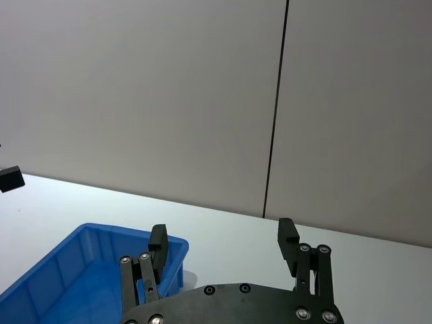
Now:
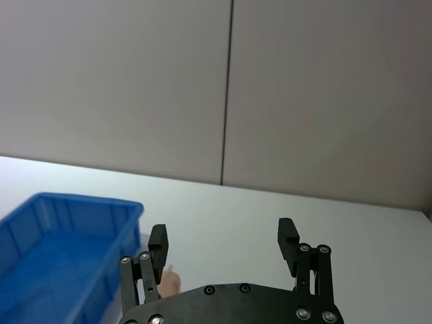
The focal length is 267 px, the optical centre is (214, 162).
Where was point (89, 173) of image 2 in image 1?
[130, 199]
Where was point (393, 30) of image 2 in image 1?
out of view
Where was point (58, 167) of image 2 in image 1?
[100, 191]
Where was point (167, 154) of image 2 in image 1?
[209, 183]
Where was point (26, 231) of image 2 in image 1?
[71, 263]
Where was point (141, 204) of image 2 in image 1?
[186, 242]
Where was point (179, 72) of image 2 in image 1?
[225, 102]
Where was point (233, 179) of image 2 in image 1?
[276, 212]
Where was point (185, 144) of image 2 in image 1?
[227, 174]
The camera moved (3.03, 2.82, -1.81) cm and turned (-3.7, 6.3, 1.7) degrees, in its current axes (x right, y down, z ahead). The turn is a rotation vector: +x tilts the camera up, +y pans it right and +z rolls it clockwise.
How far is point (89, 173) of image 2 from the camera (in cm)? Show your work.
In image 1: (130, 199)
Lens distortion: small
With the camera's turn undone = (130, 199) rotated by (3.7, -6.3, -1.7) degrees = (98, 186)
Shift in y = 186 − 173 = 13 px
Pixels from centre = 186 − 162 = 24 px
Depth = (focal length × move down − pixels from centre × move ahead) / shift = (267 × 2.82 − 24 × (-1.81)) / 13 = (752.94 − (-43.44)) / 13 = 796.38 / 13 = 61.3 cm
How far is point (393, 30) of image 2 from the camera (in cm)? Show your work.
In image 1: out of view, so can't triangulate
Depth by eye ≈ 41.5 cm
